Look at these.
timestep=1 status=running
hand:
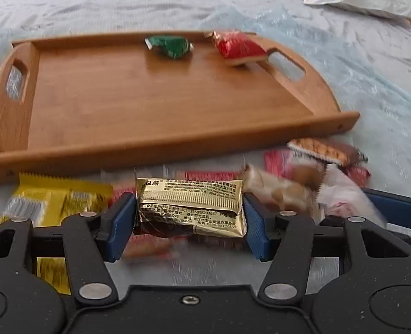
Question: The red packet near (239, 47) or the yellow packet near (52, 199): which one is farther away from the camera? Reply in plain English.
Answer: The farther one is the red packet.

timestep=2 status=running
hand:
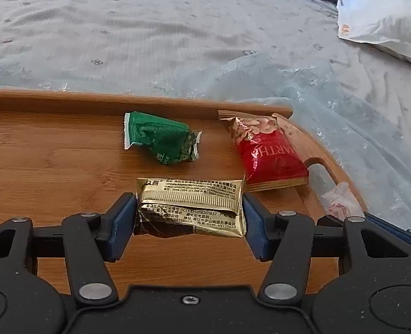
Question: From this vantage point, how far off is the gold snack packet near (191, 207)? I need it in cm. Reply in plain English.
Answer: 14.3 centimetres or so.

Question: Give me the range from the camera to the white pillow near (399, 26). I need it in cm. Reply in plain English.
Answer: 77.4 centimetres, roughly.

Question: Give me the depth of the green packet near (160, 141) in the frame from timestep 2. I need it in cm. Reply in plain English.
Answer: Around 24.7 centimetres.

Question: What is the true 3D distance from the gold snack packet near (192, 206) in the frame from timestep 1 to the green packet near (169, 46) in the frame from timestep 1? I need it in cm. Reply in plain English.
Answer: Roughly 30.2 centimetres.

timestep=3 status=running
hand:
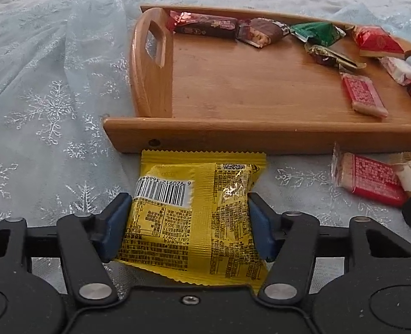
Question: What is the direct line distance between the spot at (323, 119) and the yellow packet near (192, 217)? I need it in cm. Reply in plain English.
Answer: They're about 15.8 centimetres apart.

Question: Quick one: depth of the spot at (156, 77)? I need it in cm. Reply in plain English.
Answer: Roughly 23.8 centimetres from the viewpoint.

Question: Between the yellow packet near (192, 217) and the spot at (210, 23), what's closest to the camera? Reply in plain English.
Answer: the yellow packet near (192, 217)

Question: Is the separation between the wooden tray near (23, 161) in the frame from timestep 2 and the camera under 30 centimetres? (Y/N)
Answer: Y

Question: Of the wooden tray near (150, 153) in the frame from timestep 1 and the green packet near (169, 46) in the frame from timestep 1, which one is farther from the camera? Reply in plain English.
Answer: It would be the green packet.

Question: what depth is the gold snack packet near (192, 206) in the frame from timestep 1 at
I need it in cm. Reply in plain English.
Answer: 14.3 centimetres or so.

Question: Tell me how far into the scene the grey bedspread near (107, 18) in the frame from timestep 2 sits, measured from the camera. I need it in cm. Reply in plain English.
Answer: 43.4 centimetres or so.

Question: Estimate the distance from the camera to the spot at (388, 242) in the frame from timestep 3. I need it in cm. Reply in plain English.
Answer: Somewhere near 8.4 centimetres.

